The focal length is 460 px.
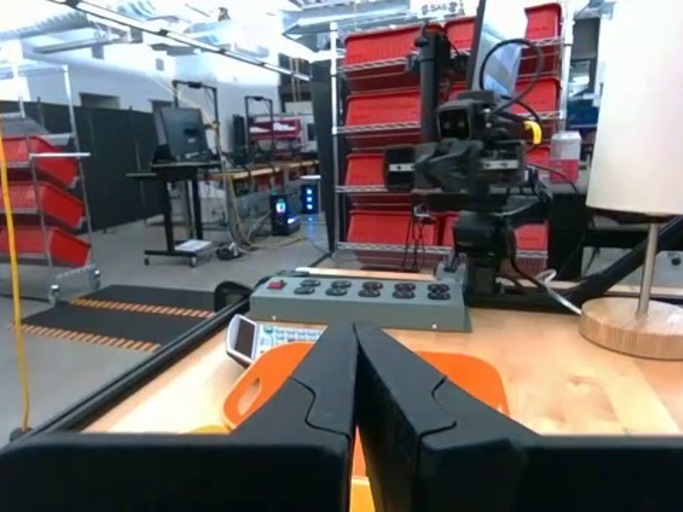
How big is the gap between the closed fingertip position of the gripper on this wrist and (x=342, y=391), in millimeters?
41

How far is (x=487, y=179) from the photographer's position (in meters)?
0.585

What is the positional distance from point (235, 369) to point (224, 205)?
5.629m

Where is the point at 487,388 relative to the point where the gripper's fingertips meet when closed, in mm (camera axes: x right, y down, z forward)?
(126, 99, 308)

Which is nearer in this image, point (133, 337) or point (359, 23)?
point (133, 337)

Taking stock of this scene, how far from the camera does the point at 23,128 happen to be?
3.773 m

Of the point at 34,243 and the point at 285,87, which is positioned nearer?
the point at 34,243

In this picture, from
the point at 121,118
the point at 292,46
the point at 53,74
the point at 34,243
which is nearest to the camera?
the point at 34,243

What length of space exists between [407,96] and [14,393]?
2873 mm

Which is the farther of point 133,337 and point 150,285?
point 150,285

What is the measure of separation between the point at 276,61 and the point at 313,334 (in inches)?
233.96

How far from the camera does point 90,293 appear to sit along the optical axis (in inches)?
164.91

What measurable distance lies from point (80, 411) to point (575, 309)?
26.25 inches

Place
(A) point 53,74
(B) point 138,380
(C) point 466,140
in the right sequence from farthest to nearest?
(A) point 53,74
(C) point 466,140
(B) point 138,380

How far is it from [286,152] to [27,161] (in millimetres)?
2994

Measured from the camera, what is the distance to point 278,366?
0.431 metres

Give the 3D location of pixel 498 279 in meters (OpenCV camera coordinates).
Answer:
(0.258, 0.039, 0.775)

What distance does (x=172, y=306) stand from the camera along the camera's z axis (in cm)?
376.2

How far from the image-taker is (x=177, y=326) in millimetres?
3318

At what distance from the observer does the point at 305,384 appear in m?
0.071

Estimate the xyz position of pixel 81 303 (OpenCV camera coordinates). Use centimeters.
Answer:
(-228.2, 41.8, 390.9)

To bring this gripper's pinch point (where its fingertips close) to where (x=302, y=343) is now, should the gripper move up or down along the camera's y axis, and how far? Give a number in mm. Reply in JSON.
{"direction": "down", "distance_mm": 64}

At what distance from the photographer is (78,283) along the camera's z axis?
4366mm

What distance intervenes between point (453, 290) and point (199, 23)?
19.230ft

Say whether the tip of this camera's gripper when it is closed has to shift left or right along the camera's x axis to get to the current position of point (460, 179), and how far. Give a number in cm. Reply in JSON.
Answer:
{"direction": "right", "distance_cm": 14.2}

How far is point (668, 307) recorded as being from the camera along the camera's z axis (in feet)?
2.145

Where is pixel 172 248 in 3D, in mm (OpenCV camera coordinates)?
(-2060, -95, 5515)
